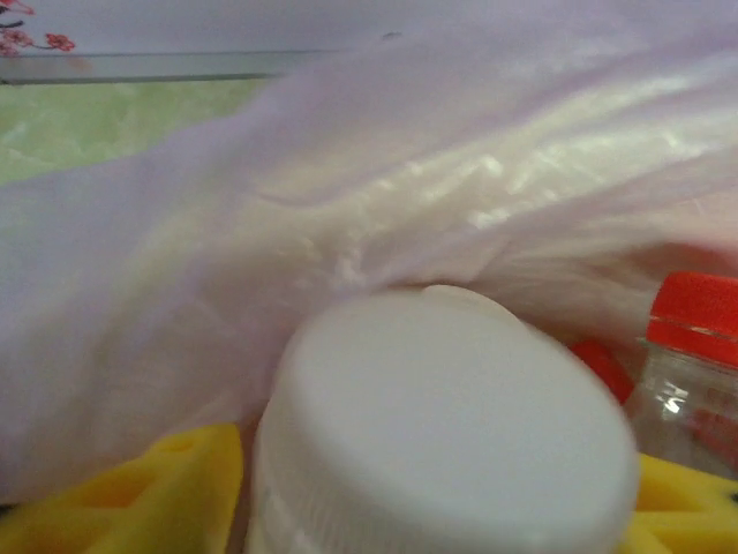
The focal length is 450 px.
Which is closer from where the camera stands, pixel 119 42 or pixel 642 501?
pixel 642 501

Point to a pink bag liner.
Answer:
(346, 196)

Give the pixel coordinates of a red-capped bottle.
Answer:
[690, 369]

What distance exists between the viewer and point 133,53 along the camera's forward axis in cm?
39.2

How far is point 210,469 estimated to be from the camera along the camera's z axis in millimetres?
80

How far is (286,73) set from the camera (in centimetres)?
39.1

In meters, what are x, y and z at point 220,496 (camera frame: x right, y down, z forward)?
(-0.028, 0.042, 0.086)

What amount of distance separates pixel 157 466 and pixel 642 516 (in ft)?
0.230

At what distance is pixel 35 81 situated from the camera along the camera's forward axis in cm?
37.5

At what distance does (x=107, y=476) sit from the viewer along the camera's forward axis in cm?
7.1

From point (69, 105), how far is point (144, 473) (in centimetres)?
40.4

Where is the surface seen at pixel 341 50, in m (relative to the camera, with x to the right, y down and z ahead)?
(-0.025, -0.206, 0.410)

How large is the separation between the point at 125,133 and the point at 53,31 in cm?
10.5

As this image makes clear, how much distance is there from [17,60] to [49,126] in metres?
0.075

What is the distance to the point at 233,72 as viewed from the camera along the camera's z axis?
1.271 feet

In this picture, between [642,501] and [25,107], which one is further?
[25,107]

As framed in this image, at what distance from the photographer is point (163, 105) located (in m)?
0.373

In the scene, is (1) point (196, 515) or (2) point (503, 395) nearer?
(2) point (503, 395)

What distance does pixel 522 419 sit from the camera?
0.047 metres
